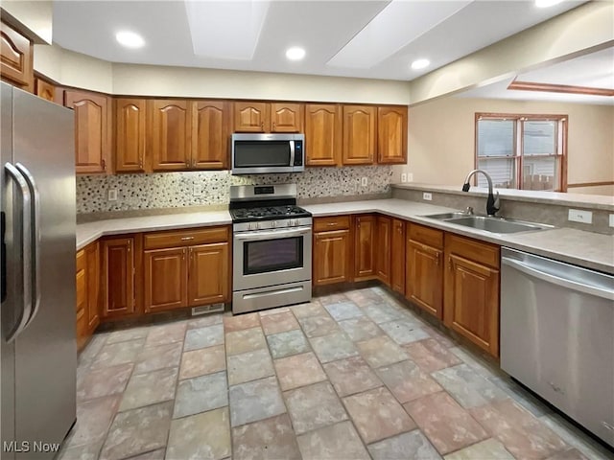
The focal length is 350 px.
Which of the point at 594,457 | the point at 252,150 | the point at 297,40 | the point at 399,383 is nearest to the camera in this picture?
the point at 594,457

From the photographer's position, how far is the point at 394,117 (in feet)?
13.5

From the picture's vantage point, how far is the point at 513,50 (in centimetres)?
262

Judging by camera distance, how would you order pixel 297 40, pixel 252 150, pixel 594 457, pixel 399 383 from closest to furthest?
pixel 594 457 < pixel 399 383 < pixel 297 40 < pixel 252 150

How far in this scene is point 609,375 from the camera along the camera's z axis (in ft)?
5.23

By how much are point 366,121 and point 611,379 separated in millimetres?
3149

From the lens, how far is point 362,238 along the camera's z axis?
3.79 m

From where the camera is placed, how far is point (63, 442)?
1728 millimetres

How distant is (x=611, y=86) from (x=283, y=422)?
613cm

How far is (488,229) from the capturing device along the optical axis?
121 inches

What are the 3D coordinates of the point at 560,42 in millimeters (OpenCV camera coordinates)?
(1648, -1218, 2270)

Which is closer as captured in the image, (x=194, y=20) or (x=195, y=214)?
(x=194, y=20)

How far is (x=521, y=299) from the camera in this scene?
2037mm

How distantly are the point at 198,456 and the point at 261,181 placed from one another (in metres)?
2.78

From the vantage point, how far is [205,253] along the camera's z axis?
3.19m

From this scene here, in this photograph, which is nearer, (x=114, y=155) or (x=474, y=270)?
(x=474, y=270)

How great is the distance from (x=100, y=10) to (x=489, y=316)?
10.2 feet

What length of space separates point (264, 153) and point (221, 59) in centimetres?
92

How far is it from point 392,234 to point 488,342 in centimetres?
146

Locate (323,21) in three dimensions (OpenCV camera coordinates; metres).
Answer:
(0.11, -1.39, 2.33)

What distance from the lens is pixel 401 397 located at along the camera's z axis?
6.83 ft

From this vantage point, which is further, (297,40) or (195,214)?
(195,214)

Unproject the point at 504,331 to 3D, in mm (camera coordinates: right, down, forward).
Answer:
(1233, 633, 2186)
